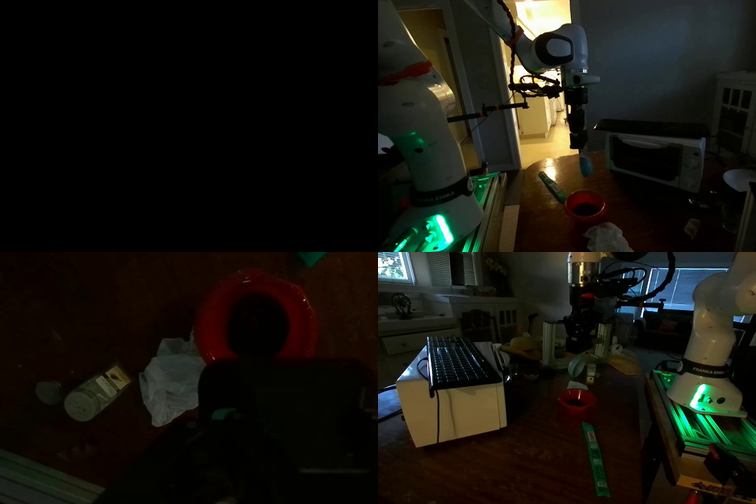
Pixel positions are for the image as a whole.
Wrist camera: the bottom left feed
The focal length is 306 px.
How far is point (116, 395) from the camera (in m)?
0.418
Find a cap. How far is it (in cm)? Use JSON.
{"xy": [49, 392], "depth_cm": 49.7}
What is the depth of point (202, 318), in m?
0.377
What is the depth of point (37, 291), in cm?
44.1
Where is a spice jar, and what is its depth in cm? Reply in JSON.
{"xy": [98, 392], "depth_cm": 39.1}
